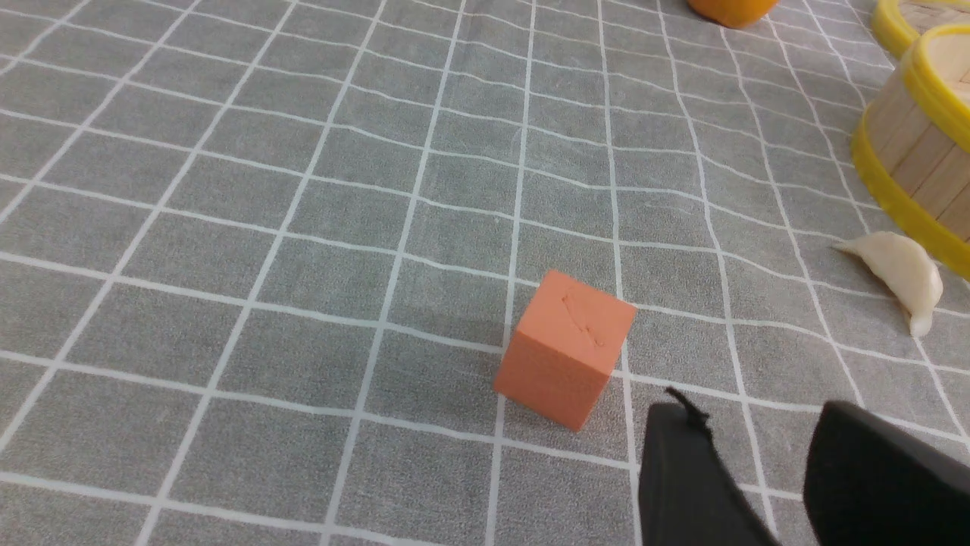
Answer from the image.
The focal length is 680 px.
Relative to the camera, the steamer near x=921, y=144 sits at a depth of 37.8 centimetres.
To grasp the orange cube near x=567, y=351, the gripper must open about 3.4 centimetres.
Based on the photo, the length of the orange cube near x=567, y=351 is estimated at 4.9 centimetres.
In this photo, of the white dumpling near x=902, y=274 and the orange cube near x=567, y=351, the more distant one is the white dumpling.
